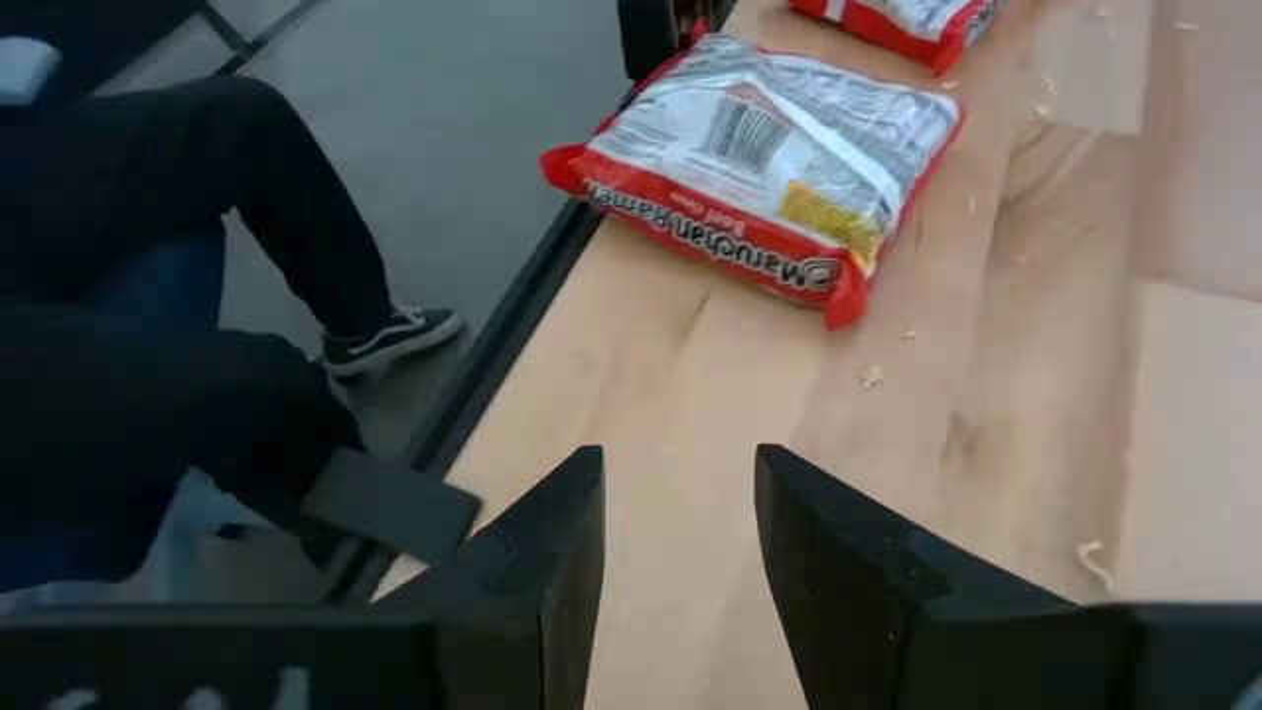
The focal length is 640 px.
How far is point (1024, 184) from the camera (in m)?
0.26
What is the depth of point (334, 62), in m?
1.84
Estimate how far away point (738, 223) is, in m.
0.23
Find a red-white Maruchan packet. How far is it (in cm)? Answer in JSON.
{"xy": [764, 156], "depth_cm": 22.4}
